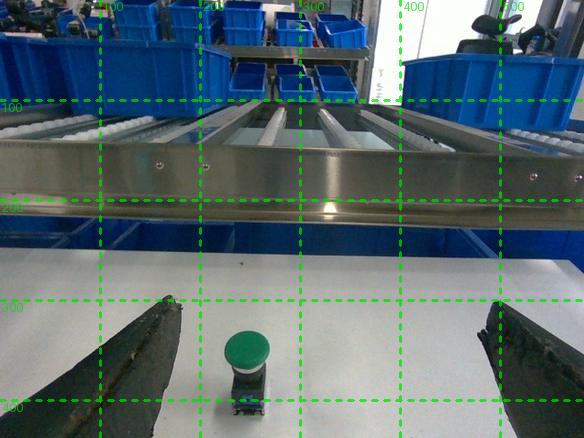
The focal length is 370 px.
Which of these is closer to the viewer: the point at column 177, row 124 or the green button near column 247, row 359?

the green button near column 247, row 359

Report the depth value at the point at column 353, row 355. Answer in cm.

39.7 centimetres

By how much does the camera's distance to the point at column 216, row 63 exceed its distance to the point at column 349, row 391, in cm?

68.3 centimetres

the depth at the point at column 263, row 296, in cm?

47.0 centimetres

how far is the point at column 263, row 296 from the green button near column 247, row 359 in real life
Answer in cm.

17.7 centimetres

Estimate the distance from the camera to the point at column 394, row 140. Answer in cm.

83.3 centimetres

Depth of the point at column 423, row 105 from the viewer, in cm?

107.2 centimetres

